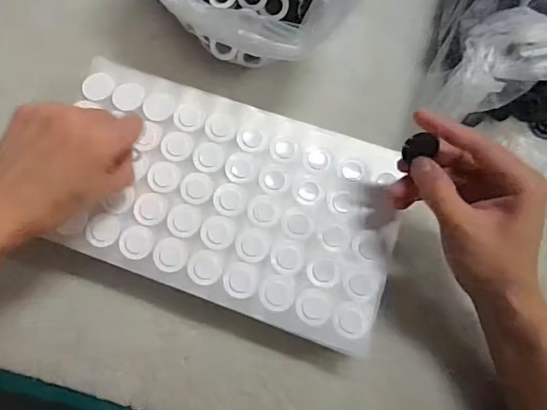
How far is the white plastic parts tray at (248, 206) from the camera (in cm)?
40.0
